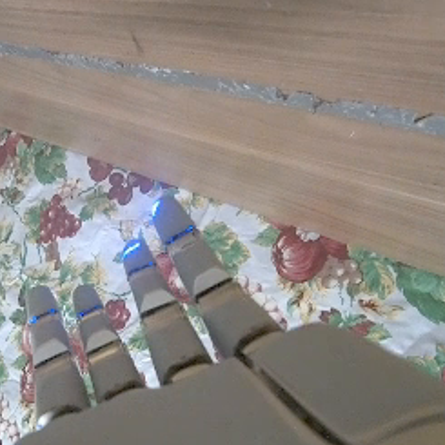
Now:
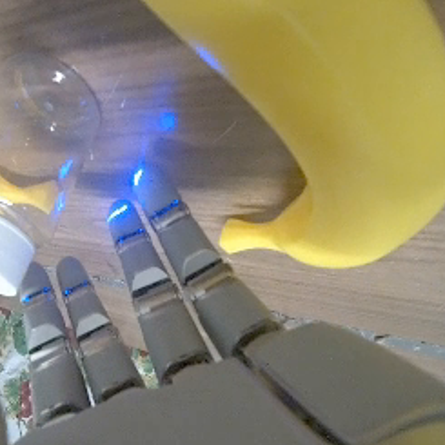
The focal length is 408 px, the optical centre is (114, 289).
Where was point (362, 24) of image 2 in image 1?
out of view
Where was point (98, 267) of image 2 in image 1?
[122, 46]
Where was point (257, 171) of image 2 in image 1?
out of view
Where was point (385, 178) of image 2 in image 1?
out of view
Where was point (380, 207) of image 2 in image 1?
out of view
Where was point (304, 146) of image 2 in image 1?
out of view
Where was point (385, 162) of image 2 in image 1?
out of view
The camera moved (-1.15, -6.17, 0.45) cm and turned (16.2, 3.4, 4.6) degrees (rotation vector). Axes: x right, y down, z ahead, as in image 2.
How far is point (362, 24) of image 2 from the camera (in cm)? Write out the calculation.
Match in image 1: out of view, so can't triangulate
Estimated depth ≈ 7.7 cm
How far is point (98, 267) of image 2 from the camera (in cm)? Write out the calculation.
Match in image 1: (122, 46)
Lens distortion: small, but non-square pixels can throw off triangulation
Estimated depth ≈ 35.0 cm
